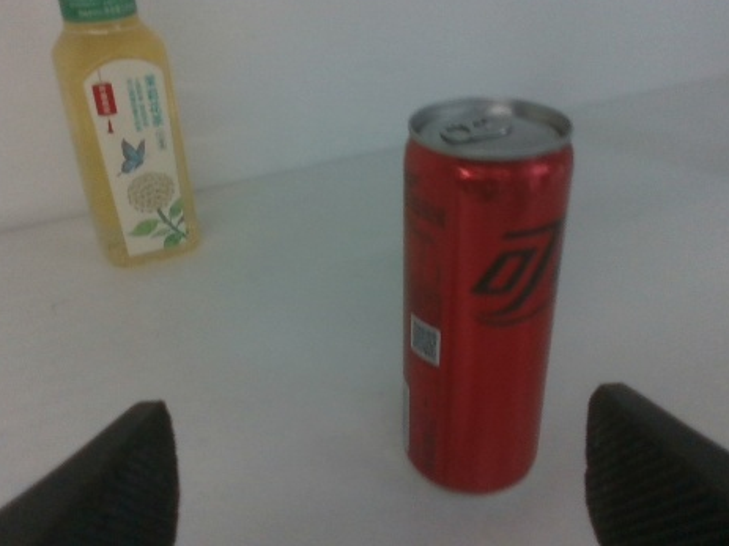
Where is the red can left-right relative to the gripper fingers, and how far? (in millimeters)
Answer:
right by 38
How far is the red can beyond where the jaws currently end, along the gripper axis? (in millimeters)
Answer:
115
Robot self-check: advance 470 millimeters in gripper direction; still short of the yellow bottle?
Answer:
No.
Looking at the image, is the yellow bottle situated on the gripper's left or right?
Answer:
left
